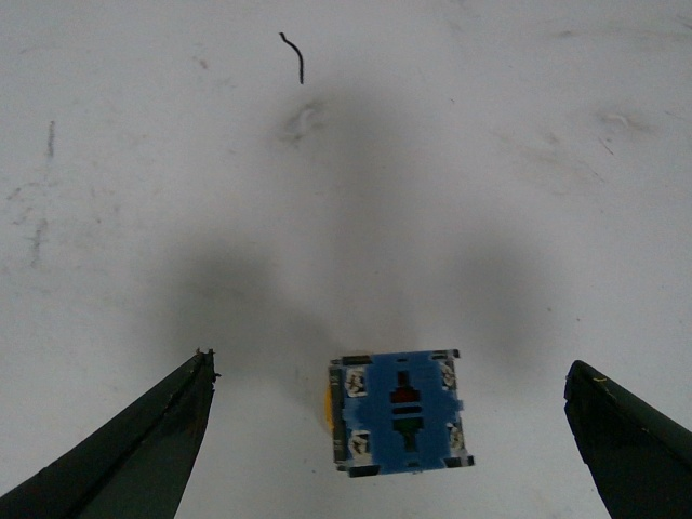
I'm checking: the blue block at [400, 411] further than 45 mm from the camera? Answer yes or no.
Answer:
yes
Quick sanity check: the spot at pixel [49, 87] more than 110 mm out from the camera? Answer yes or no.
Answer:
yes
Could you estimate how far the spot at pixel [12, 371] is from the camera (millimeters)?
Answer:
174
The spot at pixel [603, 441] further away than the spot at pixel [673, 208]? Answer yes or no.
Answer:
no
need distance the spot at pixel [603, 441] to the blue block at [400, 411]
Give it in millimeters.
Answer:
45
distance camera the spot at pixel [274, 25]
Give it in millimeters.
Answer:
235
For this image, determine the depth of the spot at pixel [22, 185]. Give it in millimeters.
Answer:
198
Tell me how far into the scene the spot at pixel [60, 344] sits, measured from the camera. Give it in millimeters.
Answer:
179
